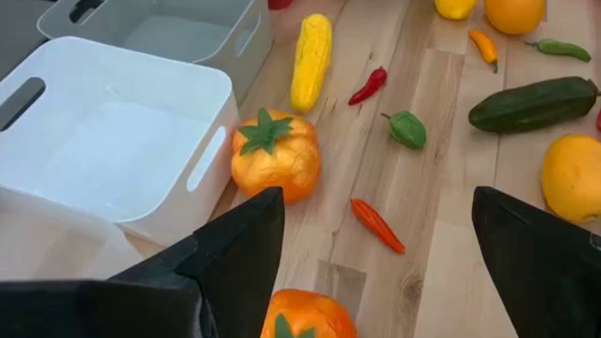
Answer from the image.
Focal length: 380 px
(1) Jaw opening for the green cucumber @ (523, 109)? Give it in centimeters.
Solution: around 4.2cm
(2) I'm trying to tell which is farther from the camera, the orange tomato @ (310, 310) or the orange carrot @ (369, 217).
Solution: the orange carrot
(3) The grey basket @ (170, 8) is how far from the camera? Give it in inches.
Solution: around 18.1in
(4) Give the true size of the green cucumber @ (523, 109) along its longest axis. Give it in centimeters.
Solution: around 12.6cm
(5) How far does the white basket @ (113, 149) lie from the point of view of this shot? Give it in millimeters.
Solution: around 364mm
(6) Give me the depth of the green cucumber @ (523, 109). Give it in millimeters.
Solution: around 343mm
